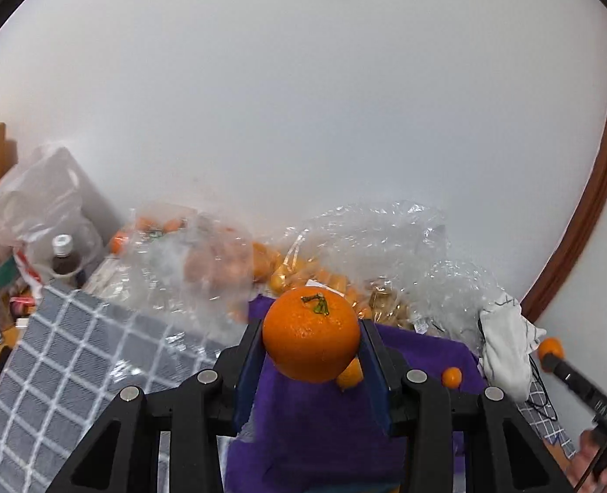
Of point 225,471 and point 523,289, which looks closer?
point 225,471

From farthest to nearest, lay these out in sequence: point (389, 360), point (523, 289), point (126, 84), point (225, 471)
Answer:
point (523, 289), point (126, 84), point (225, 471), point (389, 360)

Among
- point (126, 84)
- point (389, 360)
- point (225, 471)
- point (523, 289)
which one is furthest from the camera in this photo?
point (523, 289)

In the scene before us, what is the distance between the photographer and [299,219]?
443 mm

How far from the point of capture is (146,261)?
0.876ft

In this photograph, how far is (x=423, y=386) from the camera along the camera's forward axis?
66 millimetres

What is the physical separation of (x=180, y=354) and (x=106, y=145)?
392mm

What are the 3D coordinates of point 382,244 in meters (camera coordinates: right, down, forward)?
(0.132, -0.004, 0.436)

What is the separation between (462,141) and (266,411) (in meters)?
0.490

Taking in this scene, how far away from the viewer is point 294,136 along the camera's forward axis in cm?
38.4

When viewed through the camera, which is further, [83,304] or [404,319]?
[404,319]

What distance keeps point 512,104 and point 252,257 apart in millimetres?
553

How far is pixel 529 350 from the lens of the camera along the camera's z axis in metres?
0.344

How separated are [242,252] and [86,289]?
0.223 meters

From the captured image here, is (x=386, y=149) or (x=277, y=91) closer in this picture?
(x=277, y=91)

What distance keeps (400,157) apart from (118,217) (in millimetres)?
522

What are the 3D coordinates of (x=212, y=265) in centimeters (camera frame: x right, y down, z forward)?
(-11.1, 2.3, 31.4)

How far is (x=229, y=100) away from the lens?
35.2 centimetres

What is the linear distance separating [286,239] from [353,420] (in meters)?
0.269

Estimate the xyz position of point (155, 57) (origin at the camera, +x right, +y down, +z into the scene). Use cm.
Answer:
(-23.9, -30.5, 30.1)

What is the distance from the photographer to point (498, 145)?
385 mm

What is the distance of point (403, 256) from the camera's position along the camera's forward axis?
0.446 m

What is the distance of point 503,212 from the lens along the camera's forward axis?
0.451 m
